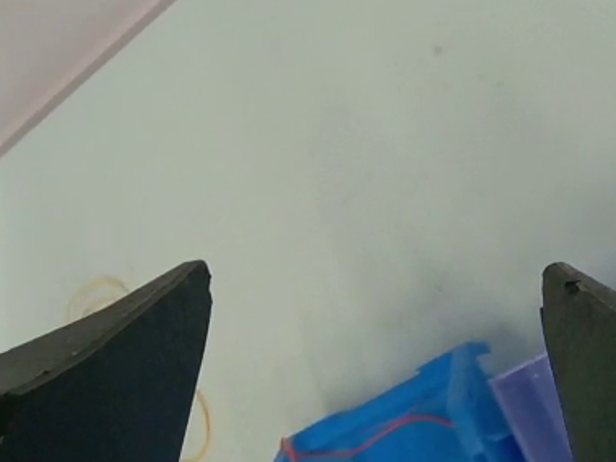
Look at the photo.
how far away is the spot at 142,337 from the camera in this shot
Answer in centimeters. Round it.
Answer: approx. 11 centimeters
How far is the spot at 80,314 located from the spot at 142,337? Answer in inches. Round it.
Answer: approx. 23 inches
